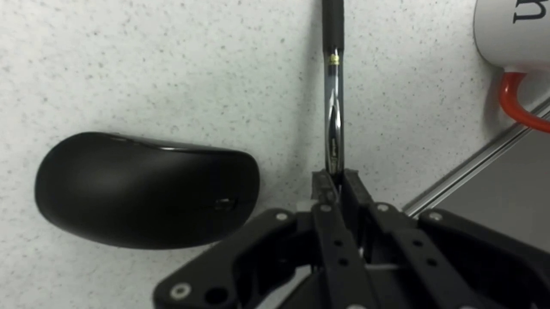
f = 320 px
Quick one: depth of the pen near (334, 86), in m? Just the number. 0.172
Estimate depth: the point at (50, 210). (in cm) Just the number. 15.5
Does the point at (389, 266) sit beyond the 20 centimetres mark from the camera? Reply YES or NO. NO
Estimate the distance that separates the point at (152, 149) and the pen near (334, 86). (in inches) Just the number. 4.0
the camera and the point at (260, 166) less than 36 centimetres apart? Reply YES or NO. YES
